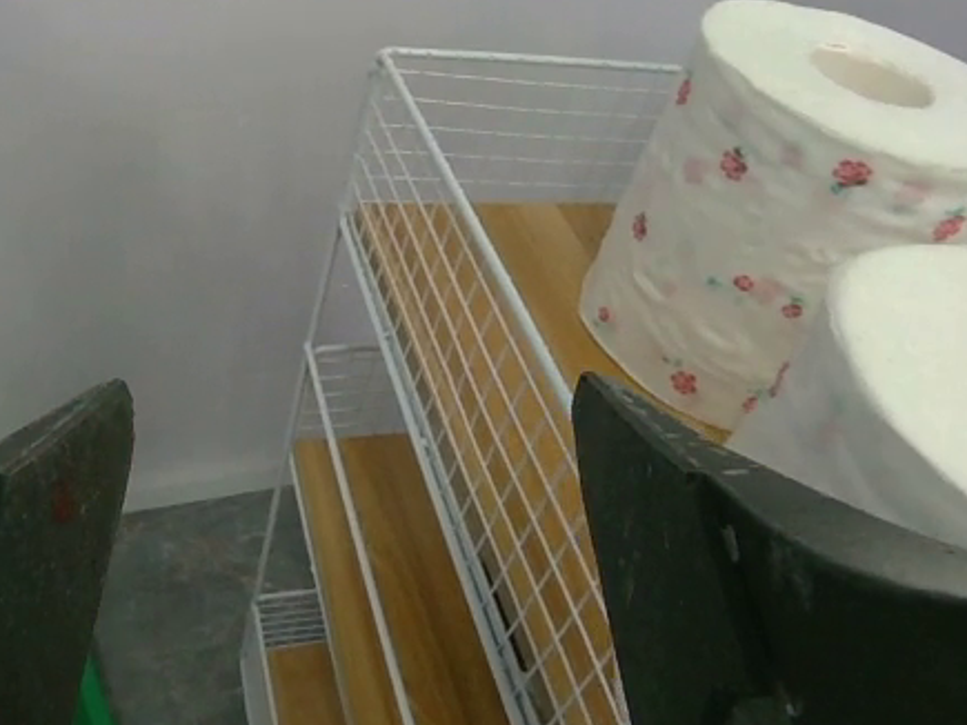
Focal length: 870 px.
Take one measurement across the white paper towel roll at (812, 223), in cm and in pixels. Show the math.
Actual size ≈ 14.6 cm
Endpoints: (720, 426), (899, 34)
Size in the image = √((899 − 720)² + (426 − 34)²) = 431 px
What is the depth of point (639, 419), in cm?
11.8
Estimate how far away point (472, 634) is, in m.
0.403
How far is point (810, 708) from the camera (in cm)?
6.8
